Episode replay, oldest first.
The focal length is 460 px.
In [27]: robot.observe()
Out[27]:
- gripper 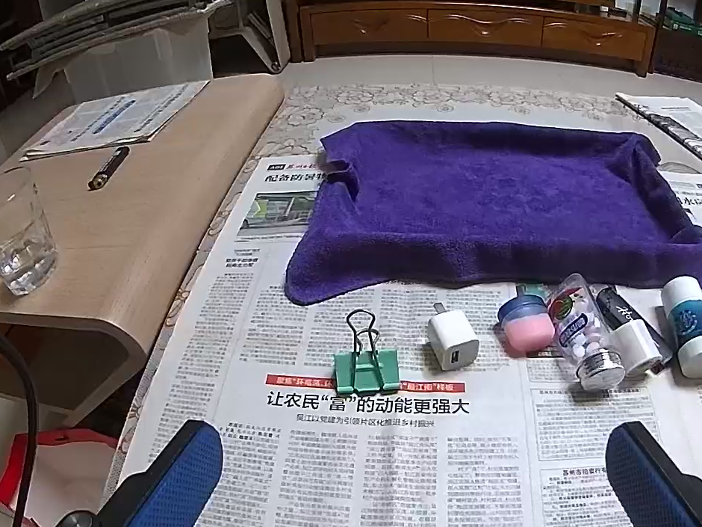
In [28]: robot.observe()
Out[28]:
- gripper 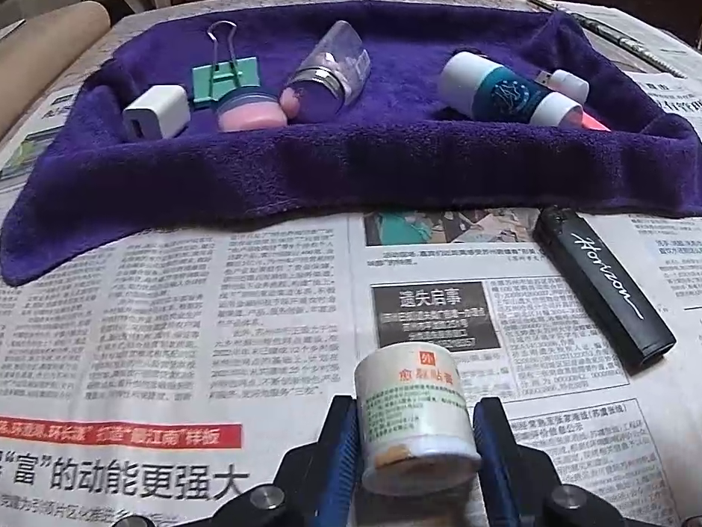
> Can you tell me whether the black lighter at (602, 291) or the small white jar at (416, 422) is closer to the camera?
small white jar
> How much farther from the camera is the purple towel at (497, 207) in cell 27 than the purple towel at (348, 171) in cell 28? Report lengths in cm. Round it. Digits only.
25
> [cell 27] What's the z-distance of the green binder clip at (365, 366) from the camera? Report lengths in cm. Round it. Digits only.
29
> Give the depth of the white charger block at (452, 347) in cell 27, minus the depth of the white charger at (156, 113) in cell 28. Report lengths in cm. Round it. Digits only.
10
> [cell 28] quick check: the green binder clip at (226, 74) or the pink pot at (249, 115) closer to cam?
pink pot
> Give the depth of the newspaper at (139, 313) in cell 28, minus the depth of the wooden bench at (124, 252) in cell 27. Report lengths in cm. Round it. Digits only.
-18
